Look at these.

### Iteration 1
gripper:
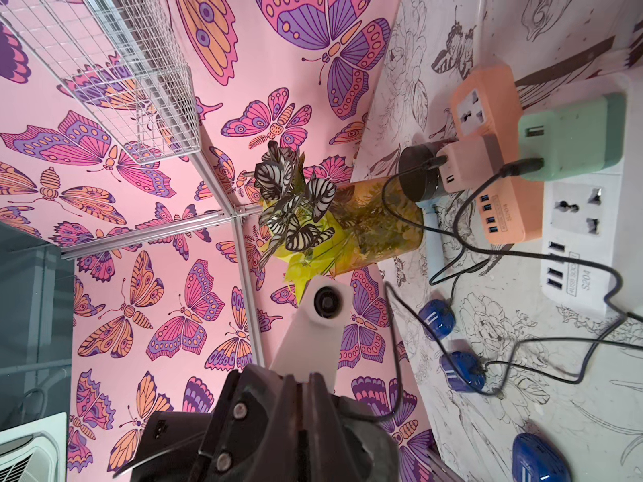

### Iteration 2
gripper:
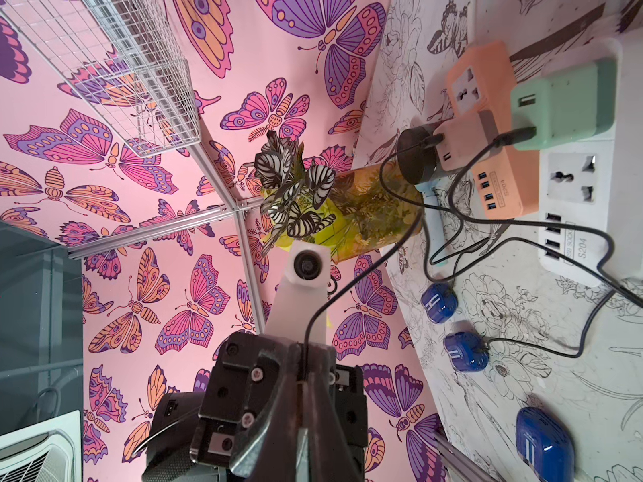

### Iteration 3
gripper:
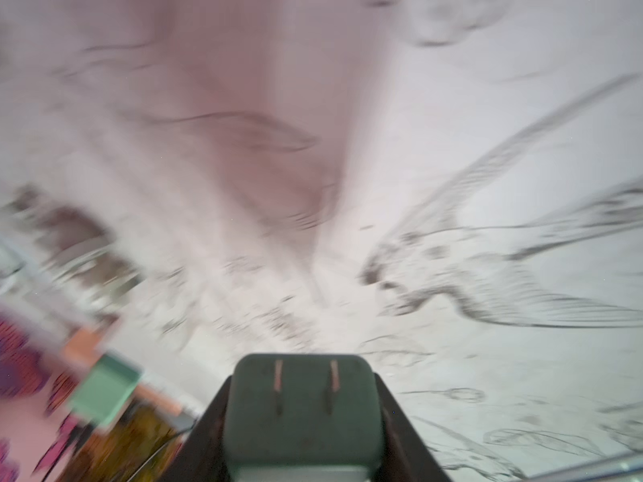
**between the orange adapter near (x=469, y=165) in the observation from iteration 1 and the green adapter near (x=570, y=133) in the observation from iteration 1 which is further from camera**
the orange adapter

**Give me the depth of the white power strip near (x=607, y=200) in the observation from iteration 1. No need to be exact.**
approximately 8 inches

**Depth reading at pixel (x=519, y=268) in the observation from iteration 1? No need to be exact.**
approximately 12 inches

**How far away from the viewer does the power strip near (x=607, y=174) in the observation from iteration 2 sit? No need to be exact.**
approximately 8 inches

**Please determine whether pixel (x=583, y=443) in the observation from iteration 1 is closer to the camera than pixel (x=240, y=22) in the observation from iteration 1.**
yes

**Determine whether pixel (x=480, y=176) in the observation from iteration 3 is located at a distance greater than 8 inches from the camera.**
no

